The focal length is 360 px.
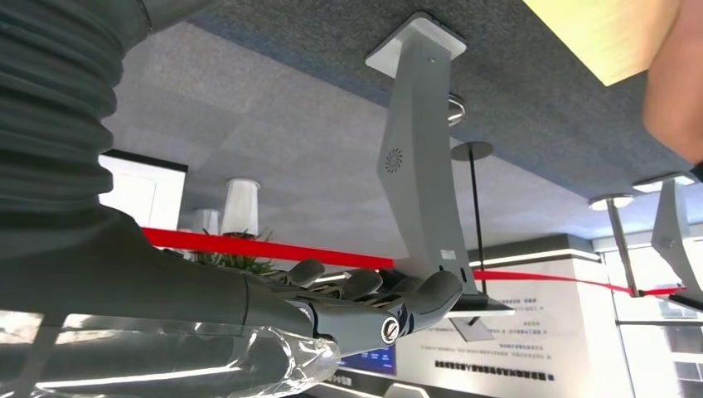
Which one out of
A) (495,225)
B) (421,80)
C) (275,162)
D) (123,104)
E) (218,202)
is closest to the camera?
(421,80)

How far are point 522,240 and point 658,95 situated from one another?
16.161 feet

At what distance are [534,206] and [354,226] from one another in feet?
6.09

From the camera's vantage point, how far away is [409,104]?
1237mm

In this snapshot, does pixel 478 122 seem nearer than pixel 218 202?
Yes

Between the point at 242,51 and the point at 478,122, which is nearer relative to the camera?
the point at 242,51

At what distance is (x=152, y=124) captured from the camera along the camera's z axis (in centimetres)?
196.7

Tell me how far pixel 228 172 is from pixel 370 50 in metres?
1.55

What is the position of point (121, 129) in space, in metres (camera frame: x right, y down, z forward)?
(-1.303, -0.419, 2.014)

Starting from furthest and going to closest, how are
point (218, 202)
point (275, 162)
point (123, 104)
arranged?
point (218, 202)
point (275, 162)
point (123, 104)

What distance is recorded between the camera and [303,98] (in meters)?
1.77

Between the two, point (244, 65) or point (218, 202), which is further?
point (218, 202)

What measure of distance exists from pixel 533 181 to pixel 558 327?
94.75 inches

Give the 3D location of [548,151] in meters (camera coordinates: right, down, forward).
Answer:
(1.321, -0.348, 2.370)

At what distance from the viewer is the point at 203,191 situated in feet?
9.69

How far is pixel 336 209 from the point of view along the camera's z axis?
3421 millimetres

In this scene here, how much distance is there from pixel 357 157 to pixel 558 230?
3311 mm

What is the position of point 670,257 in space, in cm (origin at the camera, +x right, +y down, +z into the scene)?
(240.2, 40.6, 265.5)

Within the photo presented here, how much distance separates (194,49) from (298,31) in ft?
1.45

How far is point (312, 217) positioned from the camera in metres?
3.67

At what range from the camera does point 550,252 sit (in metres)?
4.62

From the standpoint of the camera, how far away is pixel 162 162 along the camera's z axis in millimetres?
2418

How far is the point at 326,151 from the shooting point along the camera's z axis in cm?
230.1
